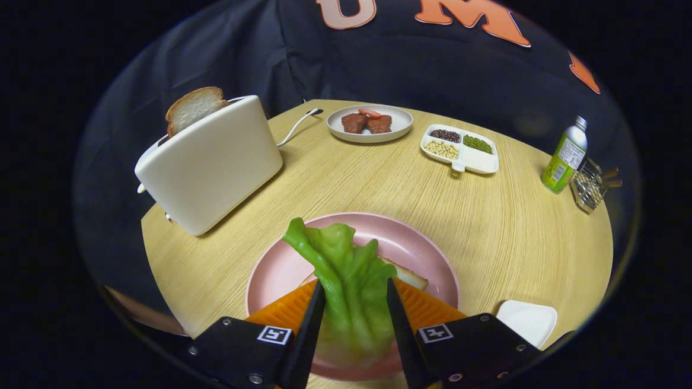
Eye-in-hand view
I'd like to know which is nearer the camera: the pale wood-grain round table at (x=506, y=230) or the pale crust at (x=410, y=276).
(1) the pale crust
(2) the pale wood-grain round table
Answer: (1) the pale crust
I'd like to know which is nearer the camera: the cream-white toaster at (x=211, y=168) or the round pink plate at (x=422, y=248).
(1) the round pink plate
(2) the cream-white toaster
Answer: (1) the round pink plate
I'd like to know which is nearer the camera: pixel (x=338, y=121) or pixel (x=310, y=171).
(1) pixel (x=338, y=121)
(2) pixel (x=310, y=171)
Answer: (2) pixel (x=310, y=171)
I'd like to know which is nearer the camera: pixel (x=445, y=143) or pixel (x=211, y=169).
(1) pixel (x=445, y=143)
(2) pixel (x=211, y=169)
Answer: (2) pixel (x=211, y=169)
I'd like to know which is nearer the camera: pixel (x=326, y=267) or pixel (x=363, y=175).
(1) pixel (x=363, y=175)
(2) pixel (x=326, y=267)
Answer: (2) pixel (x=326, y=267)
Tell me the distance from the viewpoint to pixel (x=353, y=293).
(1) 20 in
(2) 10 in
(3) 2 in
(4) 5 in
Answer: (4) 5 in
